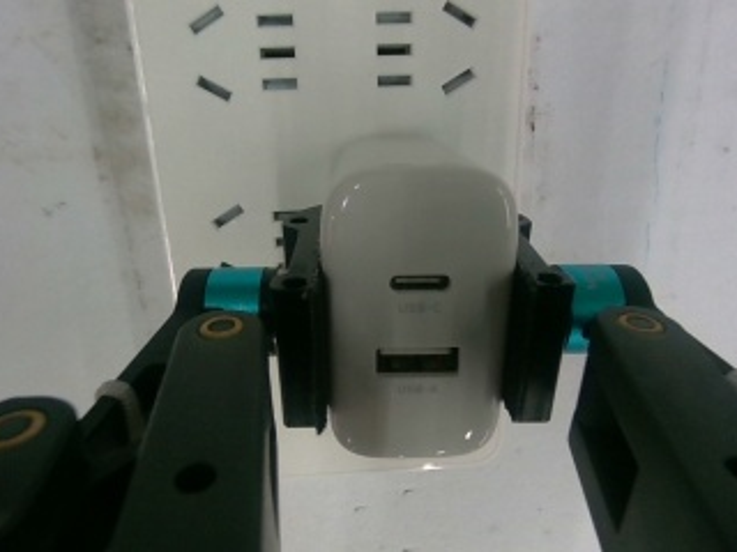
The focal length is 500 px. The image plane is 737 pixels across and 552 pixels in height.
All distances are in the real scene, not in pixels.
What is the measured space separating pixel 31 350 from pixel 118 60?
0.307 ft

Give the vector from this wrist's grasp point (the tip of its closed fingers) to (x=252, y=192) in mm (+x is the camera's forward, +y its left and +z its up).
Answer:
(3, 34, 26)

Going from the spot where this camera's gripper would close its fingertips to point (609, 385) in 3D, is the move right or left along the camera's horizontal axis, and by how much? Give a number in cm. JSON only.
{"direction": "right", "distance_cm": 2.2}

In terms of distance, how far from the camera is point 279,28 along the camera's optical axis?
10.5cm

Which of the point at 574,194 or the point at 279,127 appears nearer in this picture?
the point at 279,127

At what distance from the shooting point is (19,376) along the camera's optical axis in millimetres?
158

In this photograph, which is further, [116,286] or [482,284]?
[116,286]

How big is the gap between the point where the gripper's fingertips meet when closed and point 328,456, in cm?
5.4

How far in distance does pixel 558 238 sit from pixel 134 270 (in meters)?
0.130

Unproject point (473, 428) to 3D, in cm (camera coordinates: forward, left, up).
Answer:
(7.4, -1.5, -2.3)

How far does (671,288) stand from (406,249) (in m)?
0.139

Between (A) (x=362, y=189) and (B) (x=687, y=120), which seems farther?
(B) (x=687, y=120)

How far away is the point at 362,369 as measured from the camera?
6.9cm

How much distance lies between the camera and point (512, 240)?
0.067m

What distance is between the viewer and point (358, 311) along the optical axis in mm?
67

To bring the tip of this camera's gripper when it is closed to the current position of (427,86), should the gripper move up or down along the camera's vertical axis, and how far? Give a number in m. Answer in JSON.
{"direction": "up", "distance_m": 0.049}

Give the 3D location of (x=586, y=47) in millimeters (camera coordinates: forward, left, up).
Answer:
(140, -61, 64)

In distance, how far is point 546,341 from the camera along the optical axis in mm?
67

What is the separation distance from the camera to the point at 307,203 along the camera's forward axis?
11.8 centimetres

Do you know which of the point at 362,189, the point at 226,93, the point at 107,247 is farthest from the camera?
the point at 107,247

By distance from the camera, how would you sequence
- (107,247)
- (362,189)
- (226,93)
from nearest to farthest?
(362,189) < (226,93) < (107,247)

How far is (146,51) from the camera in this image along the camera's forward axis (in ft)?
0.345

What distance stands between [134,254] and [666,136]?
6.39 inches

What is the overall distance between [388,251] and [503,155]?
0.216 feet

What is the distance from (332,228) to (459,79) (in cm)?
6.5

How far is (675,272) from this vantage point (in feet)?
0.538

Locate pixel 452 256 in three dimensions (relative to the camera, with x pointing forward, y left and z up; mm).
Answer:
(65, -11, 3)
